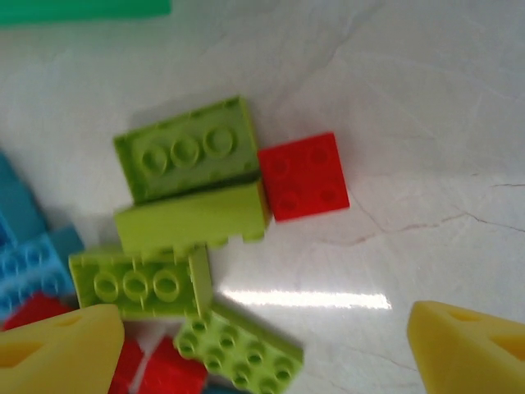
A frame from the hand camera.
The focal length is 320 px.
To crop the lime green brick at (x=203, y=148) out of this picture while leaving the blue brick at (x=34, y=267) in, which edge, right or left, should the crop come from? Format: JSON
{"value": "right"}
In the camera view, does sliding the blue brick at (x=34, y=267) away from the lime green brick at (x=203, y=148) mean moving it left or right? Format: JSON
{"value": "left"}
With y measured upward from the image's bottom edge, which of the blue brick at (x=34, y=267) or the lime green brick at (x=203, y=148) comes first when sorting by y ascending? Format: JSON
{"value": "the blue brick"}
